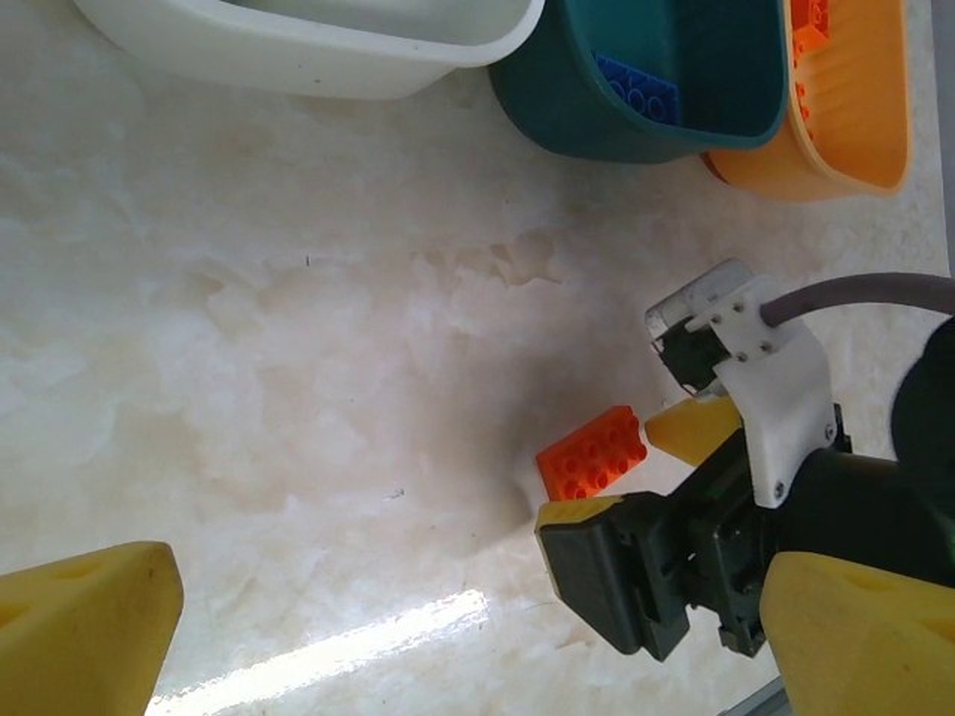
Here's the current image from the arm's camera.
Q1. If the end effector should aim straight at the white container at (326,48), what in-plane move is needed, in centimetres? Answer in a sentence.
A1. The offset is 4.0 centimeters to the left and 7.9 centimeters up.

Q2. The orange curved brick at (578,466), left of the hand or right of it? Answer in a sentence.
A2. I'd say right.

Q3. Would the hand remain short of the orange curved brick at (578,466) following a 7 centimeters forward move along its axis? Return a boolean.
A3. true

Q4. How deep is the white container at (326,48) relative to the fingertips, in the gripper's pointing direction, in centimetres? Tell me briefly.
A4. 11.0 centimeters forward.

